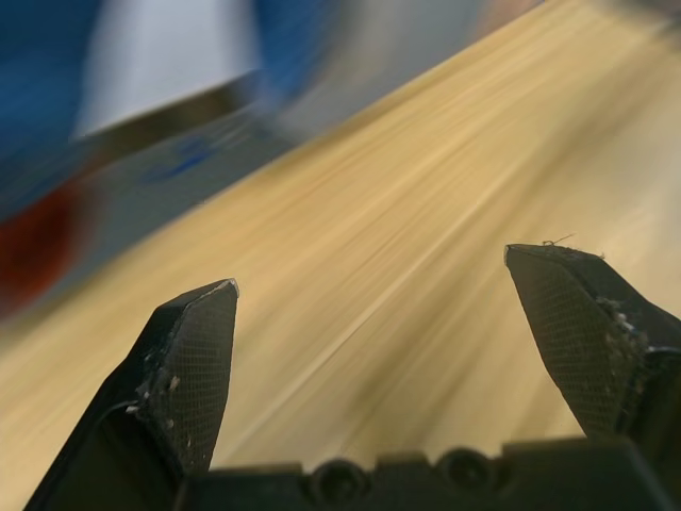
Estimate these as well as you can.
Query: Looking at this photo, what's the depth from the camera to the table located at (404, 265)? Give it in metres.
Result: About 0.216 m
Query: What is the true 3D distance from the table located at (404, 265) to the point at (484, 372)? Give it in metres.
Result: About 0.064 m
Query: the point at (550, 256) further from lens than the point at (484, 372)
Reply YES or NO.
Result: NO
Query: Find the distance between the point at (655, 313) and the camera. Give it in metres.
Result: About 0.066 m
